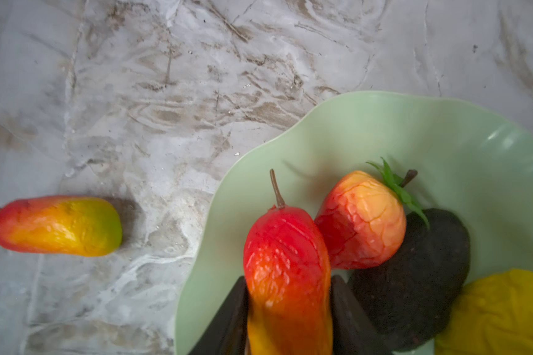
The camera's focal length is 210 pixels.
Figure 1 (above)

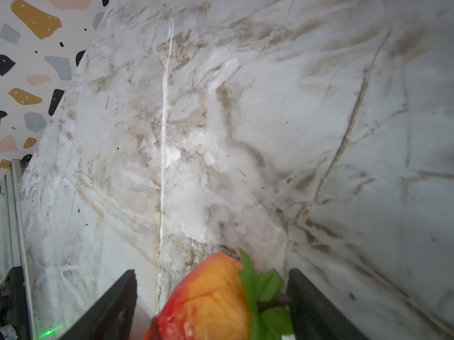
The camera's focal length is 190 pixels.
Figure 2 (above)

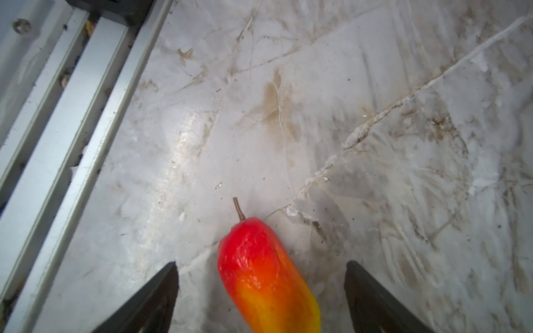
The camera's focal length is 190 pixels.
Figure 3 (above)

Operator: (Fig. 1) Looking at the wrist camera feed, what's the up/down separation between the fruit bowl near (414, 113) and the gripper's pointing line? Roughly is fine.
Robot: Up by 62 mm.
